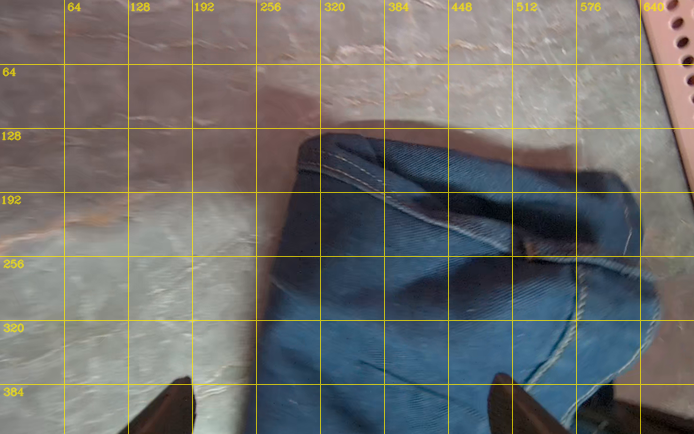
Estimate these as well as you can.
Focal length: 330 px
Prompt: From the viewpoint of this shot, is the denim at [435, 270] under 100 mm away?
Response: no

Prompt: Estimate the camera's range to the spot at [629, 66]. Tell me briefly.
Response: Somewhere near 285 mm.

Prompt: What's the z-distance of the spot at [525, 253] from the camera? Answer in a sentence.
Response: I'd say 187 mm.

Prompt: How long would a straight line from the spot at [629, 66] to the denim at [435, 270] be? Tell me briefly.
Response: About 265 mm.

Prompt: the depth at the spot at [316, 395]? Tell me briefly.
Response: About 184 mm from the camera.

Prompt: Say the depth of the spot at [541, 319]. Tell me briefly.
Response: Looks like 180 mm.

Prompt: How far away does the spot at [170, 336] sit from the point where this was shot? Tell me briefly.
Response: Somewhere near 173 mm.

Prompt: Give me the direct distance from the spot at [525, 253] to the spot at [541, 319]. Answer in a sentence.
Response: The distance is about 33 mm.

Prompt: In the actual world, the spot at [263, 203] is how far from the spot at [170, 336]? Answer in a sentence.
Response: They're about 80 mm apart.

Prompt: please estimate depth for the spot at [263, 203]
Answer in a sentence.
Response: It's roughly 189 mm from the lens.

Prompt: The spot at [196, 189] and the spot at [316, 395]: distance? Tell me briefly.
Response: Looks like 123 mm.

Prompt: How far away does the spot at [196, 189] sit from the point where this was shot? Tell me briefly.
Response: About 178 mm from the camera.

